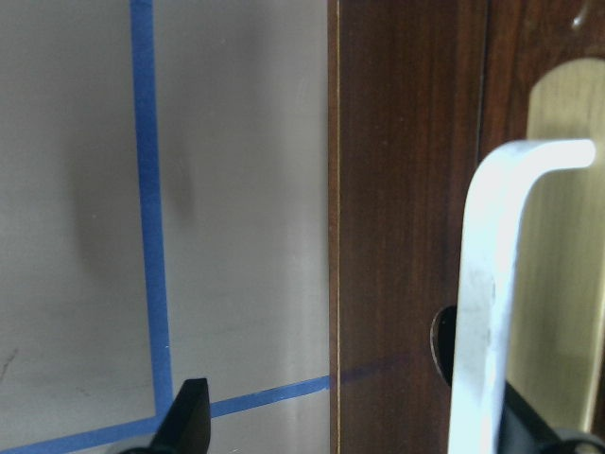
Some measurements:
Q1. What is the separation between the fingertips and the white handle @ (481, 284)? Answer in a sentence.
A1. The distance separating the white handle @ (481, 284) from the fingertips is 71 millimetres.

Q2. Where does the drawer @ (509, 86) sit, left or right, with respect to the gripper? Answer in a sentence.
A2. Aligning the TCP with the drawer @ (509, 86) requires a shift to the right.

